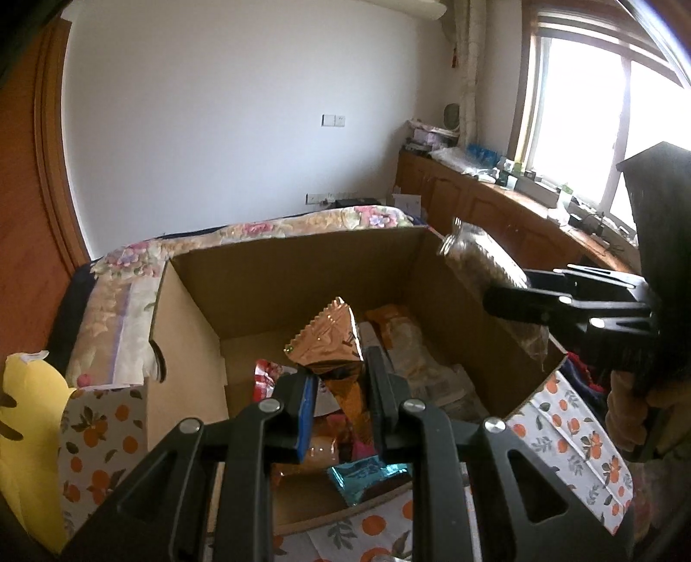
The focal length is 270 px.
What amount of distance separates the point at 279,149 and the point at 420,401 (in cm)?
184.9

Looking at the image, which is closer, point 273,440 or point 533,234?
point 273,440

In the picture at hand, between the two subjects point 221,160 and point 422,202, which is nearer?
point 221,160

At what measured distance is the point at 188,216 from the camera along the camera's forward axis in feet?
5.219

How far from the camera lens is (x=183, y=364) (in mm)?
175

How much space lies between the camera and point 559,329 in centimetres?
9.9

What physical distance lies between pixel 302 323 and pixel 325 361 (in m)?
0.239

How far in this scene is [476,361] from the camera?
0.872ft

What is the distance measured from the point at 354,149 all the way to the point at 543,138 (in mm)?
1417

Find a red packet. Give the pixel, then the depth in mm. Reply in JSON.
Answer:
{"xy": [266, 381], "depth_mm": 247}

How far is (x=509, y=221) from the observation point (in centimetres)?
121.1

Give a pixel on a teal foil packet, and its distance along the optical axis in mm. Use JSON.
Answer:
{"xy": [367, 474], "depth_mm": 177}

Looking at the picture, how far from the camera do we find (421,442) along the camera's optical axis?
62mm

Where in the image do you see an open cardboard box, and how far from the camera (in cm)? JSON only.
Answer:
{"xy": [268, 277], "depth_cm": 27.3}

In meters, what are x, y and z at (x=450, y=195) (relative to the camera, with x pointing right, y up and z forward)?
(0.698, 0.602, 1.576)

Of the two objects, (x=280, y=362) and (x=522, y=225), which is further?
(x=522, y=225)

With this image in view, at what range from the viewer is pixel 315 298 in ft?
1.039

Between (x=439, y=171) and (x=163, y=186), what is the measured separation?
73.64 inches

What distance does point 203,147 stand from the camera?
4.455 feet

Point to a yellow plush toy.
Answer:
(30,428)

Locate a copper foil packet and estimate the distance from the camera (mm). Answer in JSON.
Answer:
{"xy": [328, 342], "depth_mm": 104}

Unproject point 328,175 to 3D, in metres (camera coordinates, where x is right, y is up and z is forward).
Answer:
(-0.119, 0.823, 1.848)
